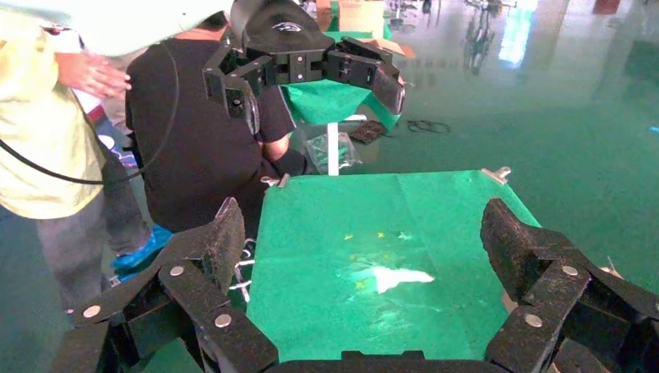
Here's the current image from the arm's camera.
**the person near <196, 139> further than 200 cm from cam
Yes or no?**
No

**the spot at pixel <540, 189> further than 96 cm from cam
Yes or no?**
Yes

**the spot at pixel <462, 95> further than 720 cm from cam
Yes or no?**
No

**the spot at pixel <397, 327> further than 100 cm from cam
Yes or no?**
No

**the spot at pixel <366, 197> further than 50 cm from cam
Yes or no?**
Yes

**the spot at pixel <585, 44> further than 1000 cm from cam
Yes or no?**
No

